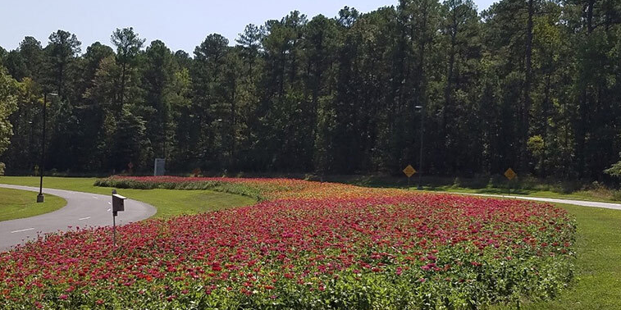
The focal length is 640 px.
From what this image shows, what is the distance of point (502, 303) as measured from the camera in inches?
348

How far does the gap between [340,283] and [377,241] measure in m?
4.56

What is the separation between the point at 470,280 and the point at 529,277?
4.24ft

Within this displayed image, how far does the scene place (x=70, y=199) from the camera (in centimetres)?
4480

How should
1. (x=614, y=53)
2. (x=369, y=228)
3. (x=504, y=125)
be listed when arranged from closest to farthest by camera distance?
(x=369, y=228) → (x=614, y=53) → (x=504, y=125)

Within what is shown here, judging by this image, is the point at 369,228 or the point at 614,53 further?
the point at 614,53

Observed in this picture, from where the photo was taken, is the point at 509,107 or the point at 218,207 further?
the point at 509,107

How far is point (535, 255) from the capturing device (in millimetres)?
12002

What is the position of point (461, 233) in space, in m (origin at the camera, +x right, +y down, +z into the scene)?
(3.31, 1.73, 14.38)

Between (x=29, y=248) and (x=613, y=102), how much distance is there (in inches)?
2138

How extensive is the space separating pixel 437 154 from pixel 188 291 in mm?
63477

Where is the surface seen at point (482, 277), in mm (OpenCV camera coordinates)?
(2569, 1837, 9795)

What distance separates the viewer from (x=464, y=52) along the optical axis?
2956 inches

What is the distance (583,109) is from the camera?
5948 centimetres

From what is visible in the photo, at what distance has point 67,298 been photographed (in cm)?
900

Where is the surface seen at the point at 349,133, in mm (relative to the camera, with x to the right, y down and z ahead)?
(4563, -2583, 77474)

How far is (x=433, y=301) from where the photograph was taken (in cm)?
819

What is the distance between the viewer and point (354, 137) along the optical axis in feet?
255

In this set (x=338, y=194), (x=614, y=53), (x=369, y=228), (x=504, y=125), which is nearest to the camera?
(x=369, y=228)

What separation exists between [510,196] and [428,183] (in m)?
23.1

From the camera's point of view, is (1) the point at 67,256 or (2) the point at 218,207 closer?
(1) the point at 67,256

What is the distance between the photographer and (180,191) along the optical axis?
178 feet

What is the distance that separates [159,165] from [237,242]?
211 feet
